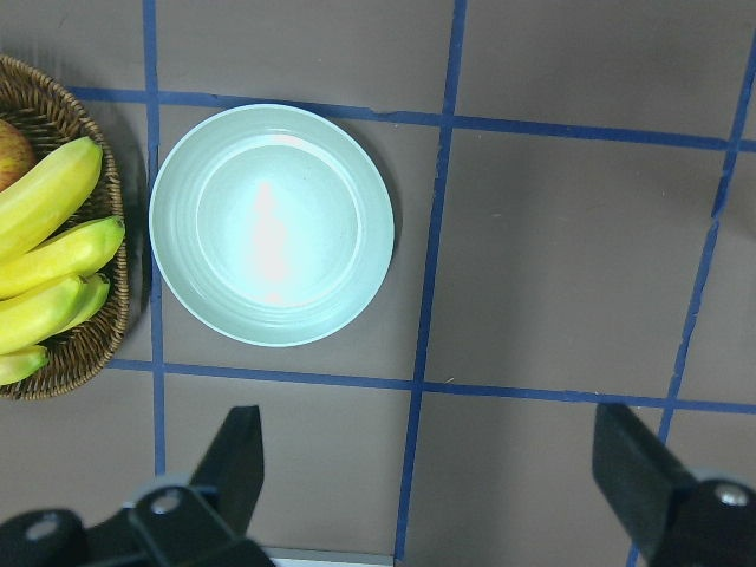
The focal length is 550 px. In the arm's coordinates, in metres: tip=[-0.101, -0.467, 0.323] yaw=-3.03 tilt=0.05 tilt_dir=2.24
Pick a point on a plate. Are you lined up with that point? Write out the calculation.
Plate: at (272, 217)
Where the gripper would land: (399, 234)
Offset right in the picture: about -0.107 m
Offset up in the picture: about 0.017 m
Picture right, in the arm's axes = (cos(yaw), sin(yaw)) = (cos(-3.03), sin(-3.03)) = (-0.994, -0.111)
Picture up, in the arm's axes = (-sin(yaw), cos(yaw)) = (0.111, -0.994)
Move = offset right * picture right + offset up * picture up = -0.107 * (-0.994, -0.111) + 0.017 * (0.111, -0.994) = (0.108, -0.005) m
New position = tip + move = (-0.101, -0.467) + (0.108, -0.005) = (0.007, -0.472) m
Distance to move = sqrt(0.108^2 + (-0.005)^2) = 0.108 m
Lined up (within 0.02 m)? 0.108 >= 0.02, so no
